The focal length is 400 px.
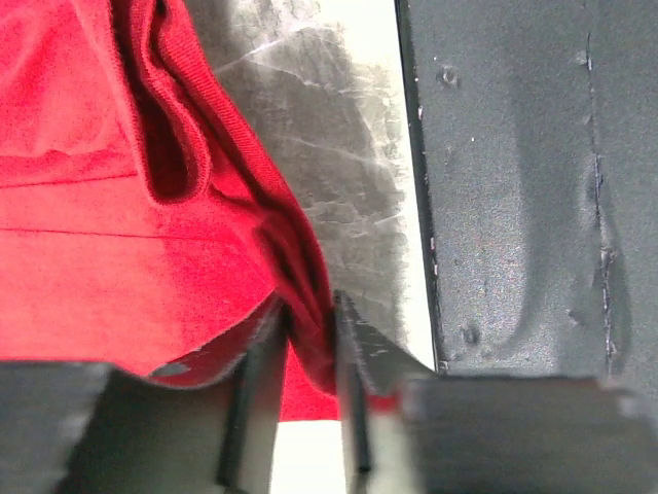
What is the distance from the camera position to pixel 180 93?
94 mm

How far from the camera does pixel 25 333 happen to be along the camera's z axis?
0.225 m

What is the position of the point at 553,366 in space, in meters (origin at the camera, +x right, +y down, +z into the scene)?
(0.090, 0.046, 0.158)

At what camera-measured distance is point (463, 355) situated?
6.60 inches

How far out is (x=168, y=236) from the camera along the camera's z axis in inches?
7.65

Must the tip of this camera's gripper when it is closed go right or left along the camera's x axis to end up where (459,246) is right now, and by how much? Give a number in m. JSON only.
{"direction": "right", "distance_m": 0.059}

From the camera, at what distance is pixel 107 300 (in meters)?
0.209

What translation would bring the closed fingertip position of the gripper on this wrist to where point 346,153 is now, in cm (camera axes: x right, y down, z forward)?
(1.4, -5.8, 2.1)

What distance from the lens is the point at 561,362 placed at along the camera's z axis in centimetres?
15.7

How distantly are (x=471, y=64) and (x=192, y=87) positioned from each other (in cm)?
11.0

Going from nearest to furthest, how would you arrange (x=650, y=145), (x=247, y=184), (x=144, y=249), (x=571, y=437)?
(x=571, y=437)
(x=247, y=184)
(x=650, y=145)
(x=144, y=249)

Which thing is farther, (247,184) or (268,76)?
(268,76)

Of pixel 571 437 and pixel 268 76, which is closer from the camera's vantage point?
pixel 571 437

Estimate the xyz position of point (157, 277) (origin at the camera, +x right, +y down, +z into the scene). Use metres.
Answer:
(-0.084, 0.014, 0.199)

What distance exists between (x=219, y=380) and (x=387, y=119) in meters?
0.125

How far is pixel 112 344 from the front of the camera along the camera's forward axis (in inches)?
8.31

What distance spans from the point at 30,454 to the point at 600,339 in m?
0.176

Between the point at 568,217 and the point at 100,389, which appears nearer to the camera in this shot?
the point at 100,389

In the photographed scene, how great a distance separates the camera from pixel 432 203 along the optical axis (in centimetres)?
16.4

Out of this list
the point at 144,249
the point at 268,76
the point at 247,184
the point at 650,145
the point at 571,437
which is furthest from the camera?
the point at 144,249

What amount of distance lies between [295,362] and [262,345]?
0.081 meters

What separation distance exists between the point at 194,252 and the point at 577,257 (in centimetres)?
16.3

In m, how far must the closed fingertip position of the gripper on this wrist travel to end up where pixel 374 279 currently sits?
0.036

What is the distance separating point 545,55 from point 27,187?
25.2cm

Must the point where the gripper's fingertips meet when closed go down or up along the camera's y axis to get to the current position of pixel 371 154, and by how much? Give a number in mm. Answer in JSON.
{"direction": "up", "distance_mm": 57}

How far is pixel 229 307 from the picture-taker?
0.192 metres

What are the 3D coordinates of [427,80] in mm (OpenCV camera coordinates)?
(39, -67, 158)
